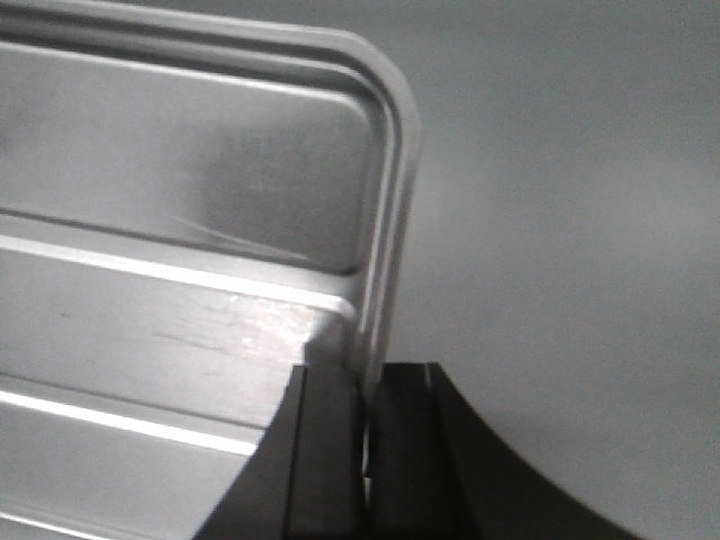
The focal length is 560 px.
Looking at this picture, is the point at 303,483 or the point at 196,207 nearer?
the point at 303,483

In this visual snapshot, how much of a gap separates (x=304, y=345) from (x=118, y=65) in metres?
0.077

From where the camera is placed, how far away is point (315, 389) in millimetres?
102

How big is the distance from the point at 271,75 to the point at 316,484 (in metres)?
0.084

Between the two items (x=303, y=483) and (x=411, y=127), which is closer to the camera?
(x=303, y=483)

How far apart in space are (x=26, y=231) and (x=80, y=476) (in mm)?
65

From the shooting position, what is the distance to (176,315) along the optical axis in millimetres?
135

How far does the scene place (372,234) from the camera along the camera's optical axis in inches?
4.81

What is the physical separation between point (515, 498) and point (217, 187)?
0.303 ft

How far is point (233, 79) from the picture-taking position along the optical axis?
0.126 m

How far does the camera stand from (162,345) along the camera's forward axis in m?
0.137

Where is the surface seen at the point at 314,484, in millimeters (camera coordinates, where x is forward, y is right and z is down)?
(78, -6, 32)

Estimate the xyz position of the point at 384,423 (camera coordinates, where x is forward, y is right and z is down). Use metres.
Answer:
(0.095, 0.004, 0.029)

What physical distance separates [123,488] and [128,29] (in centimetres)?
11.3

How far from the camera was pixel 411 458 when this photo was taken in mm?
85

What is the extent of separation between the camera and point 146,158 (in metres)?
0.132

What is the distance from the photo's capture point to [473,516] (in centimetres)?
6.7

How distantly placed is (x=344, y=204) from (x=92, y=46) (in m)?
0.067

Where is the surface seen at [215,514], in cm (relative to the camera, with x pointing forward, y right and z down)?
(7.0, -1.8, 3.3)

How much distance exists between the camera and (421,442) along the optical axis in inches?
3.49
